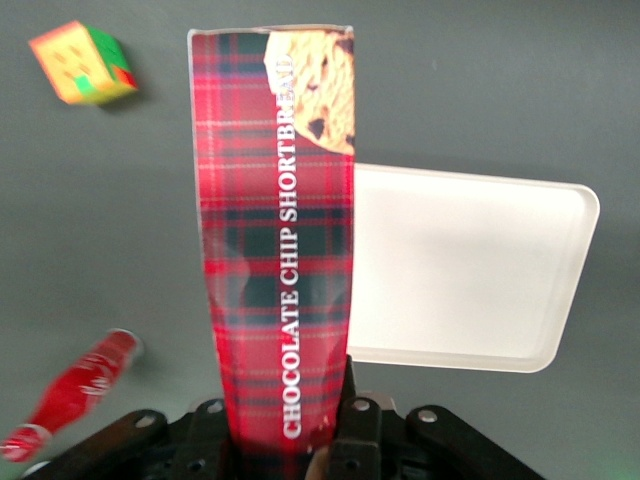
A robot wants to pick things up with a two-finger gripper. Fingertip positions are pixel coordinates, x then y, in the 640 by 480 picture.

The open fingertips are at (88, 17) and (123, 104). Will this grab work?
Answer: Yes

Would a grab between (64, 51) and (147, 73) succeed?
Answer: No

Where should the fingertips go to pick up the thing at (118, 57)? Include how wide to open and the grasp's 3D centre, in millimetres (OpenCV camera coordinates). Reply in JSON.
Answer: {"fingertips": [[68, 25], [112, 109]], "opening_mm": 88, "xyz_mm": [-248, -189, 412]}

